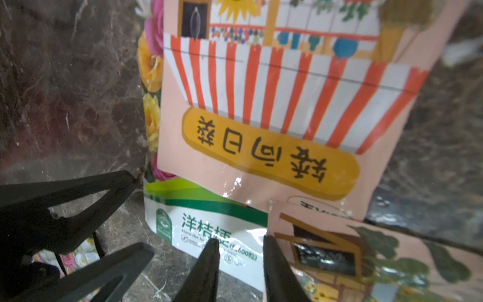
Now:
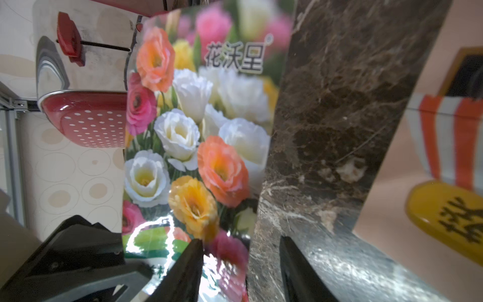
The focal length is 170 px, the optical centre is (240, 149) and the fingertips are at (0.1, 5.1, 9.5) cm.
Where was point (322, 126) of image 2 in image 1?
[127, 97]
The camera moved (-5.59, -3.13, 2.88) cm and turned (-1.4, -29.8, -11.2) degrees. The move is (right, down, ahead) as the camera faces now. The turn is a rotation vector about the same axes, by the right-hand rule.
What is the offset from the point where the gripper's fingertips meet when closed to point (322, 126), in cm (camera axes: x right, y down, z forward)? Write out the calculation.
Same point in image 1: (127, 97)
Lens distortion: small
Without the rotation = (127, 97) rotated by (1.4, 29.8, 11.2) degrees = (238, 91)
Shift in x = 238 - 322 = -84 px
Pixels from centre = 238 - 240 = -2 px
Depth = (focal length × move right - pixels from centre × move ahead) / shift = (170 × (-5.59) - (-2) × 2.88) / (-84) = (-950.3 - (-5.76)) / (-84) = -944.54 / (-84) = 11.2 cm
Right of the camera = (x - centre x) × depth / focal length = (322 - 240) × 11.2 / 170 = 5.4 cm
Down from the camera = (y - centre y) × depth / focal length = (126 - 149) × 11.2 / 170 = -1.5 cm
From the fingertips = (right, down, depth) - fingertips = (5.4, -1.5, 11.2) - (0.1, 5.1, 9.5) = (5.3, -6.6, 1.7) cm
Would closing now pinch that exact spot? no
